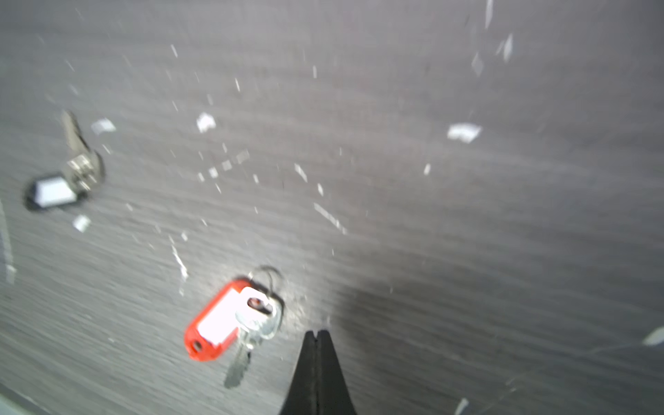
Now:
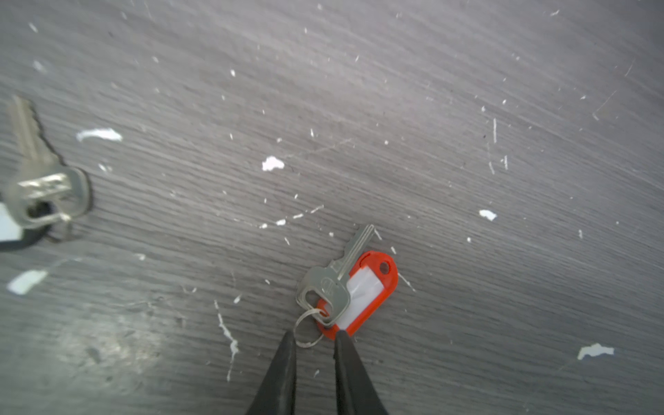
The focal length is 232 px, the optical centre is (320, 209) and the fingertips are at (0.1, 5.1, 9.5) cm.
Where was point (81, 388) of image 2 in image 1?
[107, 286]
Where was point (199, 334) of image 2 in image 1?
[162, 260]
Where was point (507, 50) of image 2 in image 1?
out of view
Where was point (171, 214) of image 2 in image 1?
[143, 175]
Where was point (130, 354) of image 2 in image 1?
[128, 270]
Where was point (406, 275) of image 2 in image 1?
[335, 215]
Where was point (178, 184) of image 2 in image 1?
[146, 152]
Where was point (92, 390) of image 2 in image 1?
[112, 289]
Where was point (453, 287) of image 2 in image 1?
[396, 229]
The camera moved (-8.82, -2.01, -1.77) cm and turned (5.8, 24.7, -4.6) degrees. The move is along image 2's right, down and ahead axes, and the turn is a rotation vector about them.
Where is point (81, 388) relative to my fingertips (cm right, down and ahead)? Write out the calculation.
In image 1: (107, 286)
Lens distortion: small
Corrected for the turn = (107, 286) rotated by (-5.8, -24.7, 4.6) degrees = (-286, 361)
Parallax in x = -286 − 81 = -367 px
Pixels from centre = -286 − 320 = -606 px
Depth = (focal length × move right − pixels from centre × move ahead) ÷ parallax = (232 × (-8.82) − (-606) × (-1.77)) ÷ (-367) = (-2046.24 − 1072.62) ÷ (-367) = -3118.86 ÷ (-367) = 8.5 cm
Right of the camera ≈ -8.8 cm
Down from the camera ≈ 6.1 cm
Offset = (right, down, depth) − fingertips = (-8.8, 6.1, 8.5) − (0.1, 5.1, 9.5) = (-8.9, 1.0, -1.0) cm
Between the fingers? no
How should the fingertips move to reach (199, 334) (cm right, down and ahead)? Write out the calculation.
In image 1: (162, 260)
Lens distortion: small
Corrected for the turn = (162, 260) rotated by (-5.8, -24.7, 4.6) degrees = (-88, 299)
Parallax in x = -88 − 199 = -287 px
Pixels from centre = -88 − 320 = -408 px
Depth = (focal length × move right − pixels from centre × move ahead) ÷ parallax = (232 × (-8.82) − (-408) × (-1.77)) ÷ (-287) = (-2046.24 − 722.16) ÷ (-287) = -2768.4 ÷ (-287) = 9.6 cm
Right of the camera ≈ -5.0 cm
Down from the camera ≈ 4.8 cm
Offset = (right, down, depth) − fingertips = (-5.0, 4.8, 9.6) − (0.1, 5.1, 9.5) = (-5.1, -0.3, 0.1) cm
Between the fingers? no
